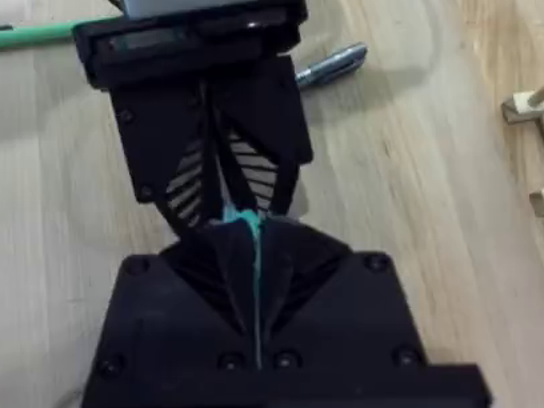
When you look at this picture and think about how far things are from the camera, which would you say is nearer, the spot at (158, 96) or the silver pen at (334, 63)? the spot at (158, 96)
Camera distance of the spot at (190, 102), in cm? 21.7 cm
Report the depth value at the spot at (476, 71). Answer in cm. 35.8 cm
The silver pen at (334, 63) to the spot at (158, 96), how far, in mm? 168 mm
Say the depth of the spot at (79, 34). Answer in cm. 19.7 cm
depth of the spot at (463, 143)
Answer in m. 0.344 m
